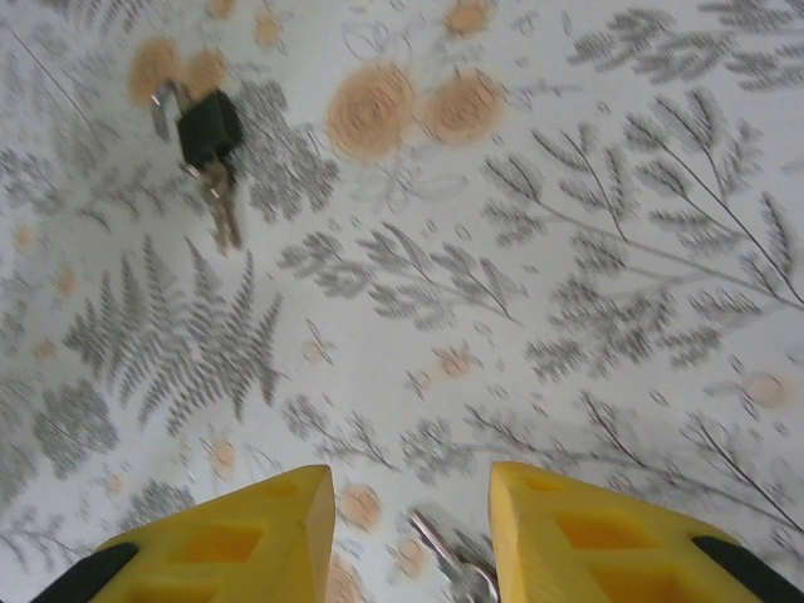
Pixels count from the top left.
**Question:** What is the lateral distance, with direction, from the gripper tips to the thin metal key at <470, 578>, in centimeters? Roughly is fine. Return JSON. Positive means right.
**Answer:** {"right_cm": 2}

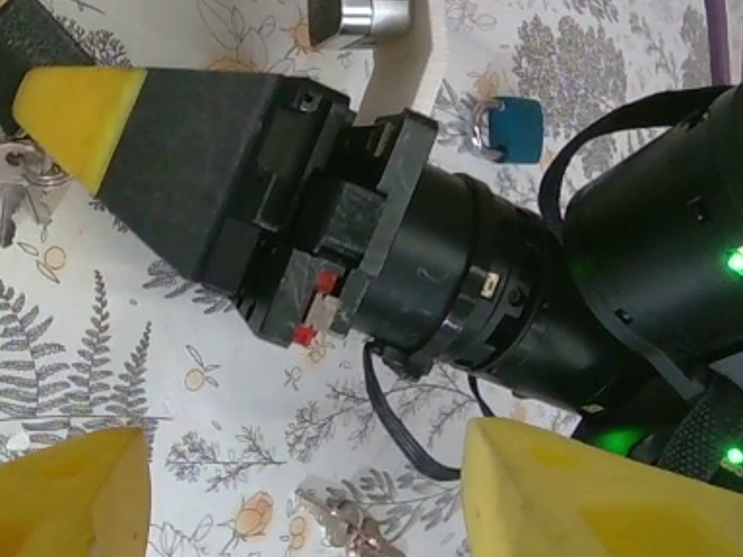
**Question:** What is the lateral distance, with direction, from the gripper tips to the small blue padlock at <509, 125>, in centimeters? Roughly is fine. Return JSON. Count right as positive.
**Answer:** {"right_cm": 11}

